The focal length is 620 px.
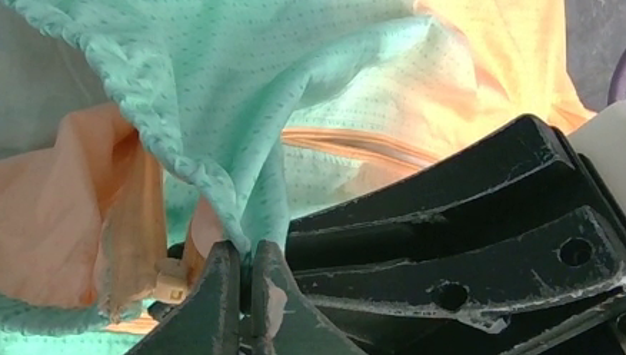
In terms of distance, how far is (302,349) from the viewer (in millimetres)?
85

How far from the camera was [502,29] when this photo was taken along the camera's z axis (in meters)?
0.54

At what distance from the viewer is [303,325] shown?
9.5 cm

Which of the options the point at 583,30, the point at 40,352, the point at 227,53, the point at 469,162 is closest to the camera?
the point at 469,162

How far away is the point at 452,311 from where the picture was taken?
16.5 centimetres

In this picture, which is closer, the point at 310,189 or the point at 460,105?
the point at 310,189

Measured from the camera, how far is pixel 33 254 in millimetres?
221

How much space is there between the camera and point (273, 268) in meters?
0.12

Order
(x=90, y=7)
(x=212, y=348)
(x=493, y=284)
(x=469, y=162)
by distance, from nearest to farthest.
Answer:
(x=212, y=348), (x=493, y=284), (x=469, y=162), (x=90, y=7)

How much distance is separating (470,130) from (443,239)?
0.36 metres

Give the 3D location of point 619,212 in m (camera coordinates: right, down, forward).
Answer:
(0.085, 0.010, 0.181)

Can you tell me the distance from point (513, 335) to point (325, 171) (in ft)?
0.76

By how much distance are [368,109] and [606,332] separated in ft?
0.90

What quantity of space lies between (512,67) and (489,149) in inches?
15.46

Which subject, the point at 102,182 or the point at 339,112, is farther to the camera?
the point at 339,112

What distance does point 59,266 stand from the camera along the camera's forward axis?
218 millimetres

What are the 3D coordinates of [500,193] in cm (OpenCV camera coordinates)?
(5.3, 0.5, 18.2)

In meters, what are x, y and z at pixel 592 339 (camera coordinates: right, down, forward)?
(0.075, 0.044, 0.174)

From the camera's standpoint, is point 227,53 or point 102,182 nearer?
point 102,182

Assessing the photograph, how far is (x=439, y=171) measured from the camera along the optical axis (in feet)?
0.64

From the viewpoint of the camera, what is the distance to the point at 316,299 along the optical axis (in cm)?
17.0

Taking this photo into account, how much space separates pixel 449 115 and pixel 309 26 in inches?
6.80
